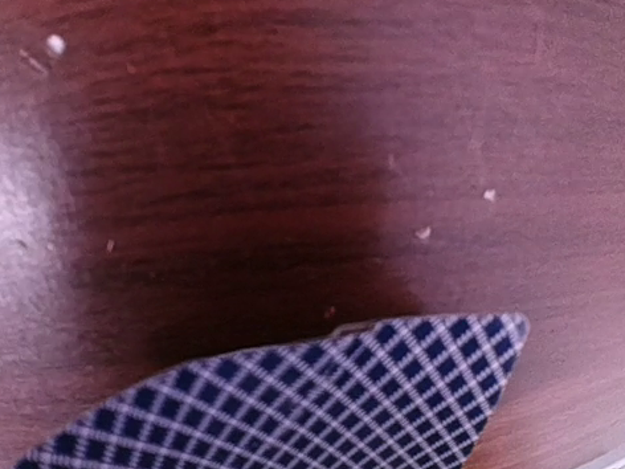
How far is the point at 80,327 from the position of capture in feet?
0.202

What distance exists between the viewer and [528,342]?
0.295 feet

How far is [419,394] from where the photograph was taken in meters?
0.065

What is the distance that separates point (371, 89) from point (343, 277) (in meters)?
0.028

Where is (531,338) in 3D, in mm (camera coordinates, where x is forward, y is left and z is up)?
(89, -48, -22)

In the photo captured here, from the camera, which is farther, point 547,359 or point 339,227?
point 547,359

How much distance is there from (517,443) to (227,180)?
0.409ft

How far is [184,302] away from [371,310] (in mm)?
30

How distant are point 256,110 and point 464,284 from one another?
0.046 meters

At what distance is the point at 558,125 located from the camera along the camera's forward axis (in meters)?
0.060

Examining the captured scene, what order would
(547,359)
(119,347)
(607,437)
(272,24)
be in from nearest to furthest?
(272,24) → (119,347) → (547,359) → (607,437)

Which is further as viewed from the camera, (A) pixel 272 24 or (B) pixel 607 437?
(B) pixel 607 437

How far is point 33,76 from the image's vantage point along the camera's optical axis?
0.041 metres

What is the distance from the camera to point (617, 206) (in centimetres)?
7.3

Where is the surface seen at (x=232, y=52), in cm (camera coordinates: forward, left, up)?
(4.6, 0.9, 2.0)

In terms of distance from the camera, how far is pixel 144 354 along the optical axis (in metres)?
0.067

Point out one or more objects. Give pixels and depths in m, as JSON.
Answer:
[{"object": "bowed playing card", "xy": [272, 443], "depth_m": 0.059}]

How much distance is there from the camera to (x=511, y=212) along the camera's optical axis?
0.068 metres
